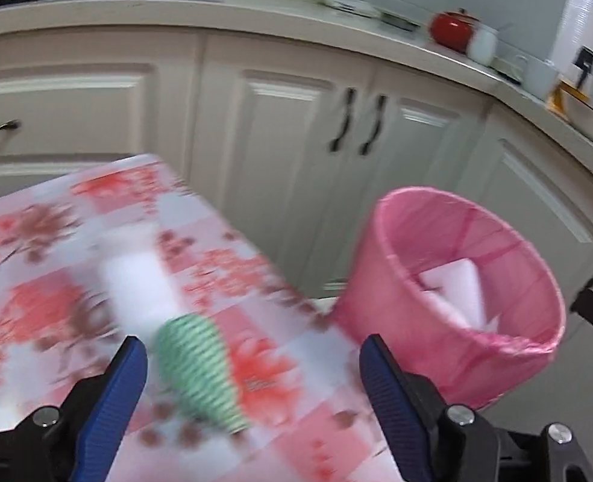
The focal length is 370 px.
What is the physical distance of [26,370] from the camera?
20.6 centimetres

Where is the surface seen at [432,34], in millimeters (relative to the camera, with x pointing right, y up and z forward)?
(412, 596, 914)

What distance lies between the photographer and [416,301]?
0.271 meters

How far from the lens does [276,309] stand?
1.049 feet

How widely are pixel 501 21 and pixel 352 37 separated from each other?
695 millimetres

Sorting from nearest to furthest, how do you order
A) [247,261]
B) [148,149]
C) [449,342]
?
1. [449,342]
2. [247,261]
3. [148,149]

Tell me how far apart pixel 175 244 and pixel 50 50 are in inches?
15.31

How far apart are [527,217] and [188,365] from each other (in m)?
0.670

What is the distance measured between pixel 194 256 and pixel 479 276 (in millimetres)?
358

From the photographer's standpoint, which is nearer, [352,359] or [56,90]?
[352,359]

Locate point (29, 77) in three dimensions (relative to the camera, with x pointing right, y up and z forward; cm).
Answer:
(-41.0, 26.5, 43.2)

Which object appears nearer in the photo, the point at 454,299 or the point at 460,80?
the point at 454,299

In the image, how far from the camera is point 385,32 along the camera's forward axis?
614mm

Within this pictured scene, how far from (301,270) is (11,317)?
2.357 ft

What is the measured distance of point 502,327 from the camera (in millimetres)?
404

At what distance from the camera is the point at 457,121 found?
71.1cm

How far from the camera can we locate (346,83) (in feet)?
1.968

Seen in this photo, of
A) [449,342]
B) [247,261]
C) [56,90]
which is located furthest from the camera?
[56,90]

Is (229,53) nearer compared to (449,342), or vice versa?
(449,342)

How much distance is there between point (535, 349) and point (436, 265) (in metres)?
0.234

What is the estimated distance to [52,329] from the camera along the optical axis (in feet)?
0.784

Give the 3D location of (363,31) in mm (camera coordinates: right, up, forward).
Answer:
(113, 327, 512)

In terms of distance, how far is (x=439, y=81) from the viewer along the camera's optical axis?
0.629 metres
